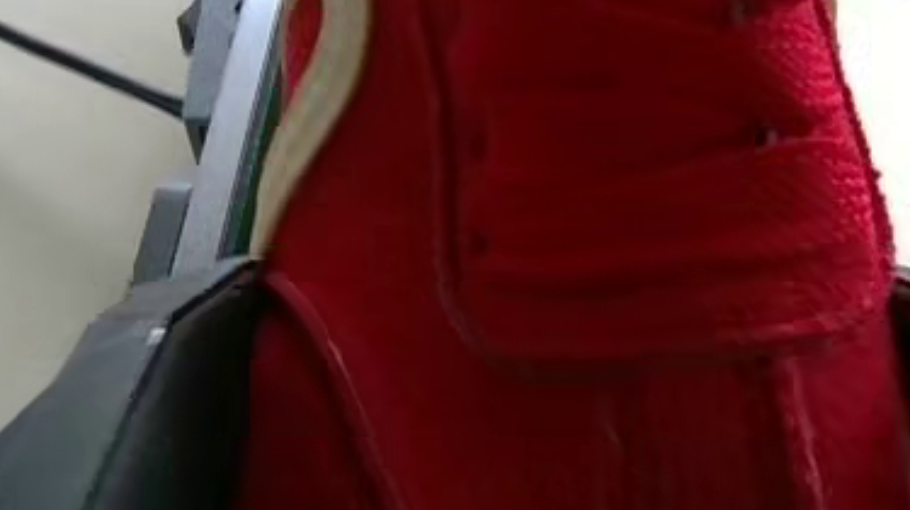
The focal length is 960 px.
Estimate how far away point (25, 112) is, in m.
0.202
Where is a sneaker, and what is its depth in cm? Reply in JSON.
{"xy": [583, 474], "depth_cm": 7.5}
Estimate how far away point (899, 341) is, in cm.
8.7
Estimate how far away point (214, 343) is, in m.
0.084
